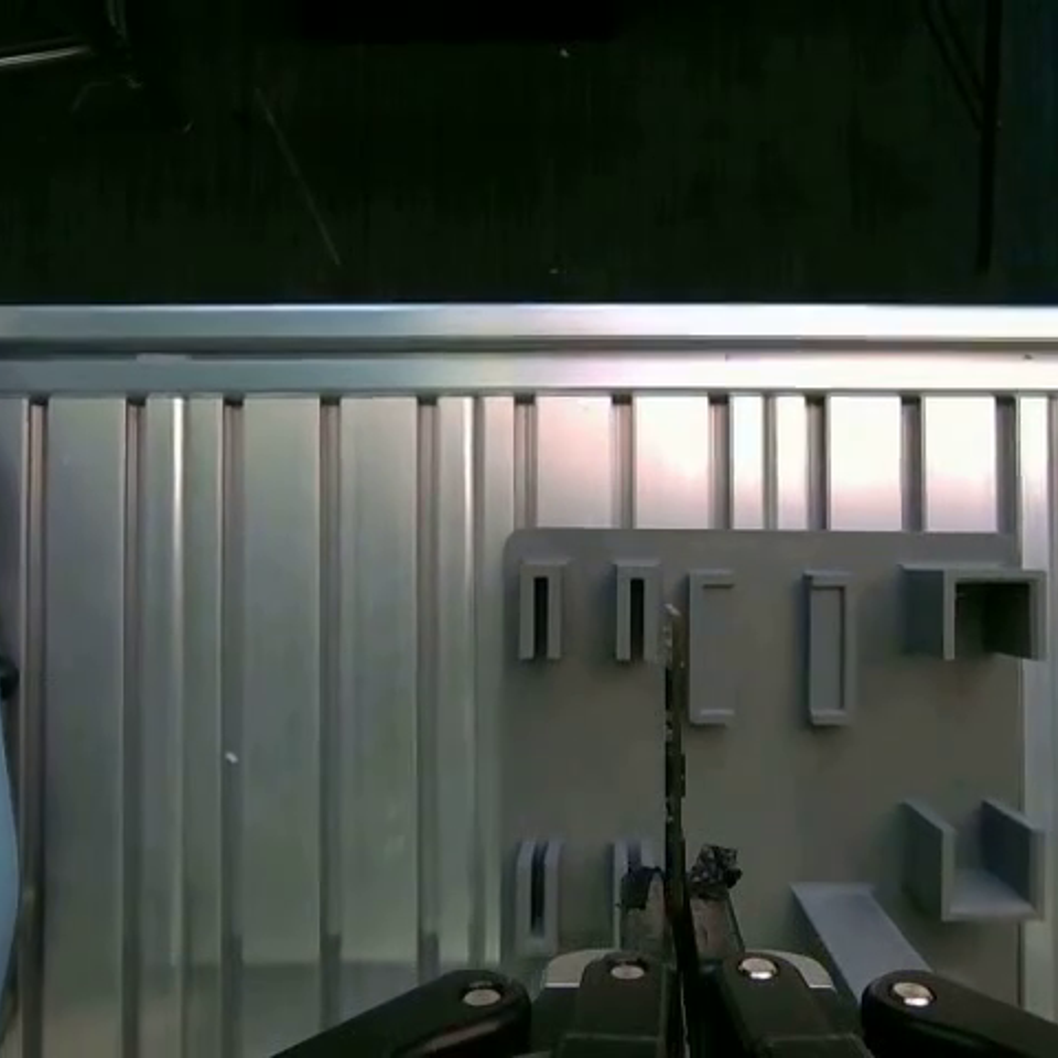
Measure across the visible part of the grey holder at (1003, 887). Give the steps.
Real size: about 4.9 cm
Opposite edges: (905, 863), (1044, 859)
Size in pixels = sqrt((1044 - 905)^2 + (863 - 859)^2) = 139 px
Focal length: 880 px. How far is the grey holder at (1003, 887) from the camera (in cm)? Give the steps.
Distance = focal length * real size / size in pixels = 880 * 4.9 / 139 = 31.0 cm
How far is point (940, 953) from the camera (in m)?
0.348
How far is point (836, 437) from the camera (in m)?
0.357
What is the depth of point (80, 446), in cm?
35.0
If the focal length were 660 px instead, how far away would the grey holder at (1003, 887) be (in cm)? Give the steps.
Distance = focal length * real size / size in pixels = 660 * 4.9 / 139 = 23.3 cm
